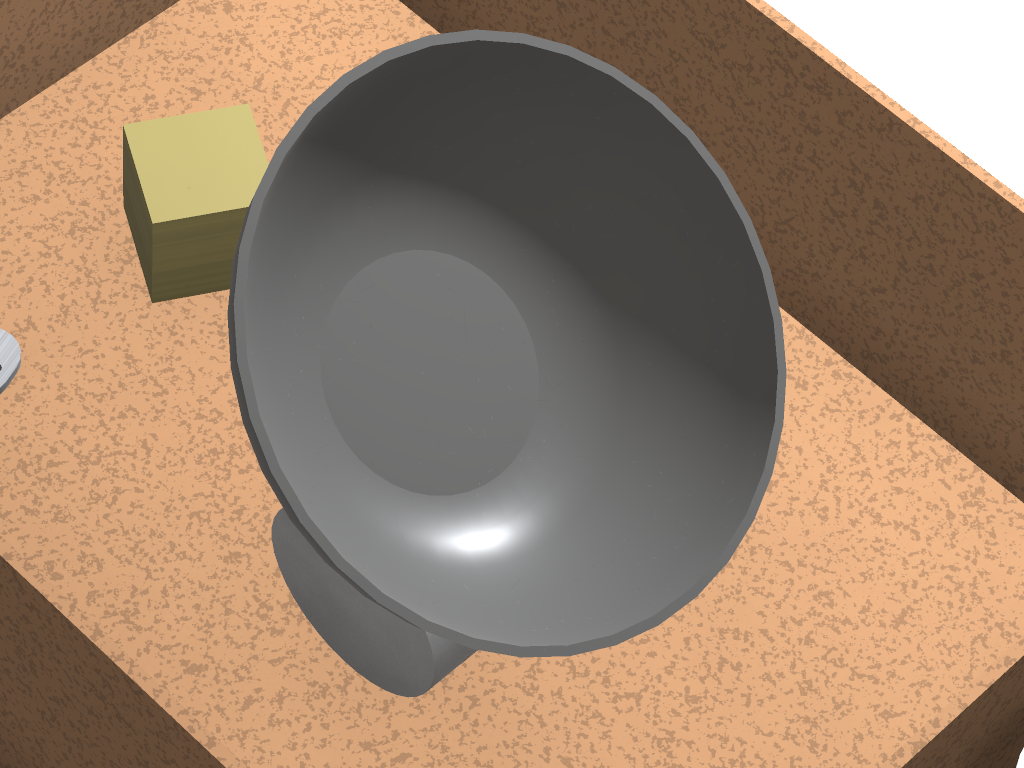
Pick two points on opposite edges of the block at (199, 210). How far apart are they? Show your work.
True size ~ 5.8 cm
Opposite edges: (184, 114), (213, 291)
Apparent size = sqrt((213 - 184)**2 + (291 - 114)**2) = 179 px
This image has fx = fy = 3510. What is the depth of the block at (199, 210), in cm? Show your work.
Distance = focal length * true size / apparent size = 3510 * 5.8 / 179 = 113.7 cm
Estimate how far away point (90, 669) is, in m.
0.923
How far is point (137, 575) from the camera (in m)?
1.061
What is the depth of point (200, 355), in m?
1.112
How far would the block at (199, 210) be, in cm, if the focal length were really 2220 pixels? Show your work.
Distance = focal length * true size / apparent size = 2220 * 5.8 / 179 = 71.9 cm
